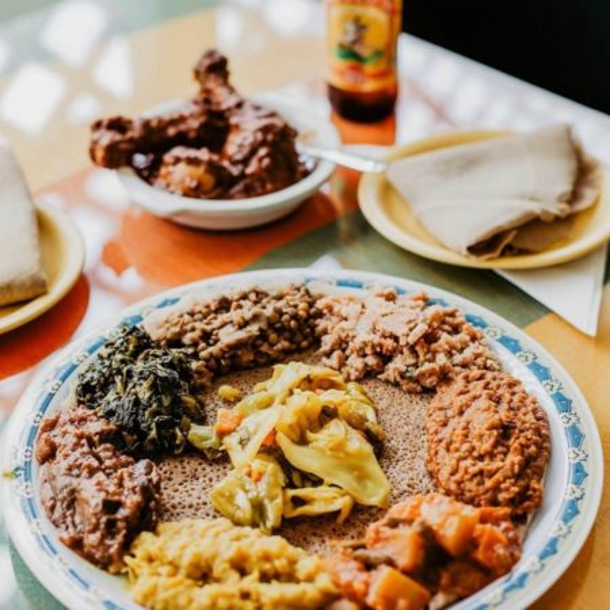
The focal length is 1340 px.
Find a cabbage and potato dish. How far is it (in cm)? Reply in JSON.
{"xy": [298, 449], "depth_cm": 73.1}
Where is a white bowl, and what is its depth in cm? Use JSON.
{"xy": [250, 205], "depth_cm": 91.3}
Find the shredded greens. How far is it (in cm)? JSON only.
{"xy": [143, 392], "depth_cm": 75.5}
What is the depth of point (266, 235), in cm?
95.0
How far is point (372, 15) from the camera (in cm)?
101.0
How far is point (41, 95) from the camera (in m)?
1.13
